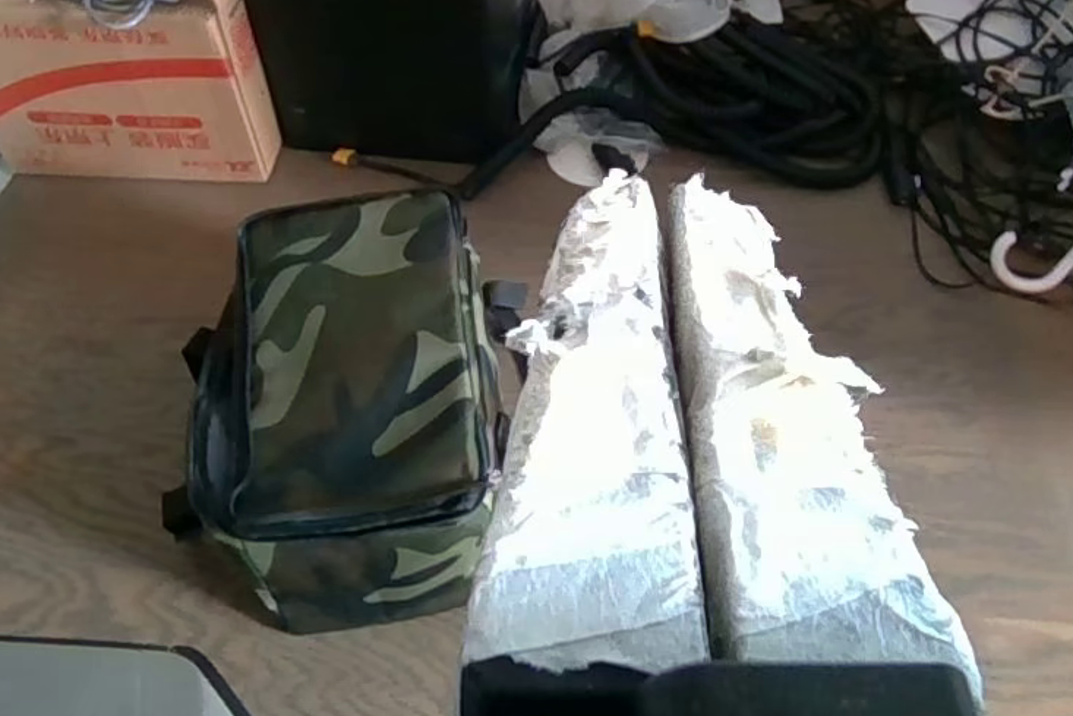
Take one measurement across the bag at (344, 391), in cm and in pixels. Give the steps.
True size ≈ 35.7 cm
Endpoints: (310, 631), (372, 196)
Apparent size = √((372 − 310)² + (631 − 196)²) = 439 px
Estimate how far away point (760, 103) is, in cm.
110.3
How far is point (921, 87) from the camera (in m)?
1.165
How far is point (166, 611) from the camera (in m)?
0.766
